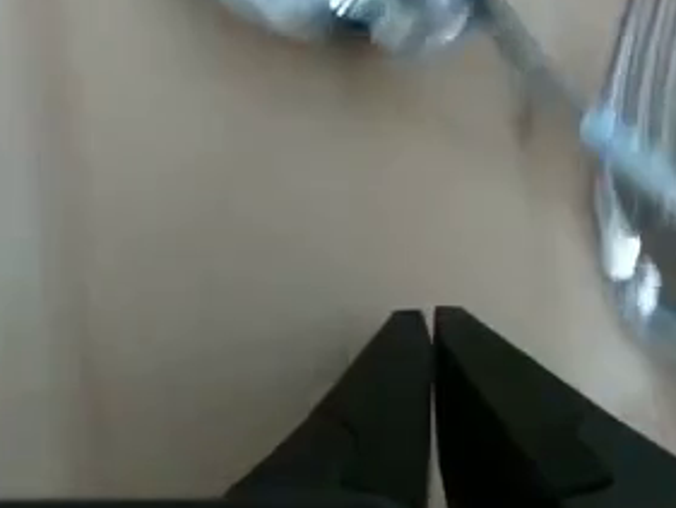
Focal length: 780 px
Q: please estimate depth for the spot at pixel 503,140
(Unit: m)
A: Approximately 0.129 m.
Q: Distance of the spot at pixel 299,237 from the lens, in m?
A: It's roughly 0.110 m from the lens.
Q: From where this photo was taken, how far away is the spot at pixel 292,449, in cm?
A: 6.7 cm, roughly.
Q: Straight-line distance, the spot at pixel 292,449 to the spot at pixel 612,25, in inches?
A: Around 4.4 in, point to point.
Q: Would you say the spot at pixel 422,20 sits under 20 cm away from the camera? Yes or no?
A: Yes.
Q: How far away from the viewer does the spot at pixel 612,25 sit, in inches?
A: The spot at pixel 612,25 sits about 5.6 in away.
